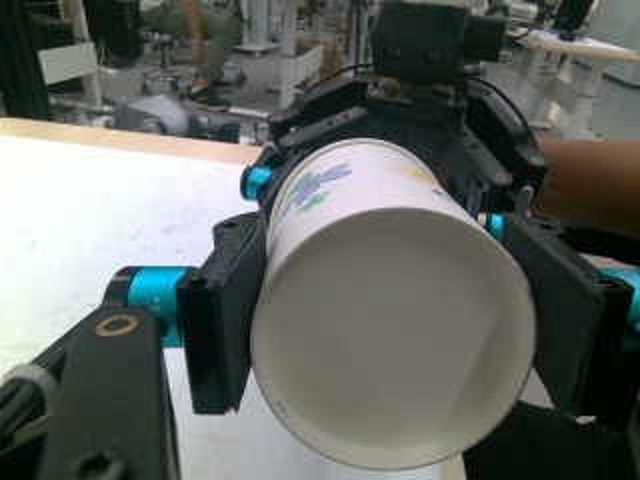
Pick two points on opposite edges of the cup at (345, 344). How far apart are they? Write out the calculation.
Physical span ≈ 5.3 cm
Edges: (275, 412), (475, 221)
Apparent span = sqrt((475 - 275)^2 + (412 - 221)^2) = 277 px
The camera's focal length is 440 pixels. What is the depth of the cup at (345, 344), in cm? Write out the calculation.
Depth = focal length * physical span / apparent span = 440 * 5.3 / 277 = 8.4 cm
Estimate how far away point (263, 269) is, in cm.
9.4
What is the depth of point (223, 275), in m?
0.076
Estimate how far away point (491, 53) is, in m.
0.194
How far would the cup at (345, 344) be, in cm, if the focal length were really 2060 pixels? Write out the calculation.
Depth = focal length * physical span / apparent span = 2060 * 5.3 / 277 = 39.4 cm
